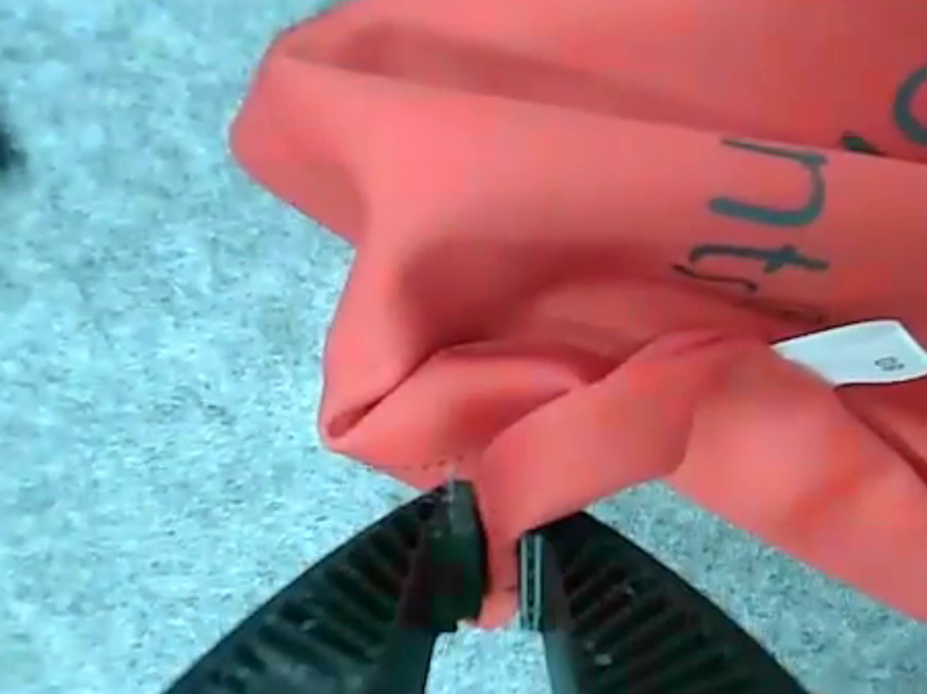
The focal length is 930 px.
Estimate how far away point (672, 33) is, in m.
0.115
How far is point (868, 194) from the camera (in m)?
0.117
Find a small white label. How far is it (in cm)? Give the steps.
Pixel: (872, 351)
Edge pixels: (784, 357), (924, 348)
Size in pixels = √((924 − 784)² + (357 − 348)²) = 140 px
Real size ≈ 1.9 cm
Depth = focal length × real size ÷ size in pixels = 930 × 1.9 ÷ 140 = 12.6 cm
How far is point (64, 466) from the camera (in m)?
0.161
